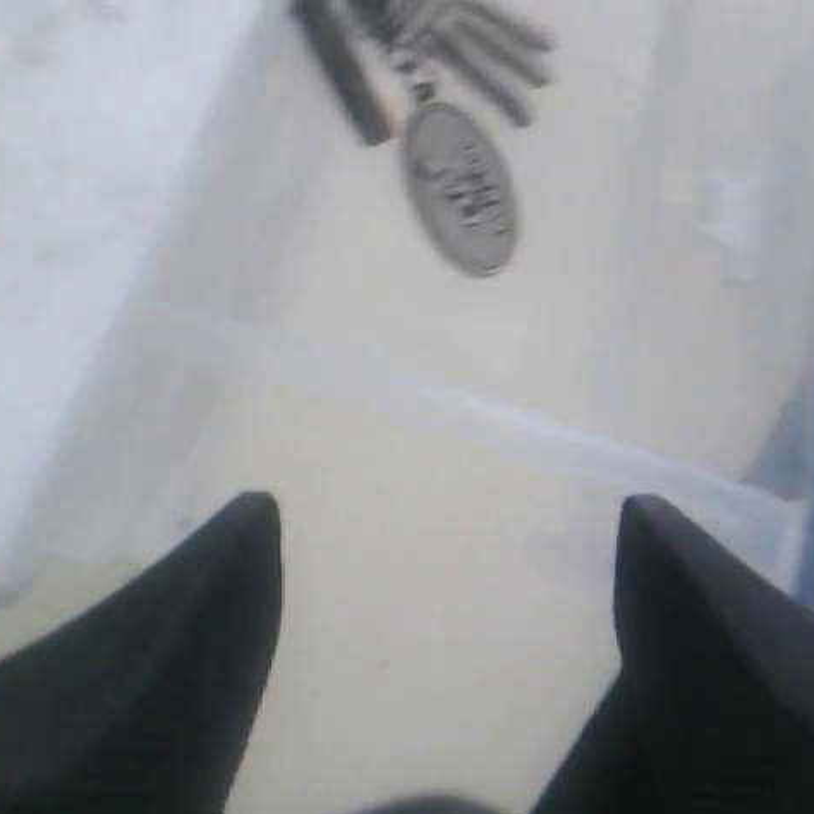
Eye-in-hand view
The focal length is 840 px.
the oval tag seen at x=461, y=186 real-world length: 0.076 m
